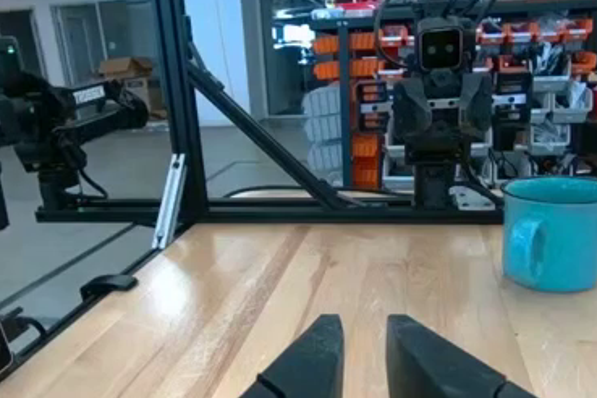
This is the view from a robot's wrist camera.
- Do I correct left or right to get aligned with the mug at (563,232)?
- Right
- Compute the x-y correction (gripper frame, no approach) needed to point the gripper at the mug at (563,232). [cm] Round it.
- Right: 23 cm / down: 10 cm
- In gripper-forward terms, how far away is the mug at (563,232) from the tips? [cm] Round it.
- About 37 cm
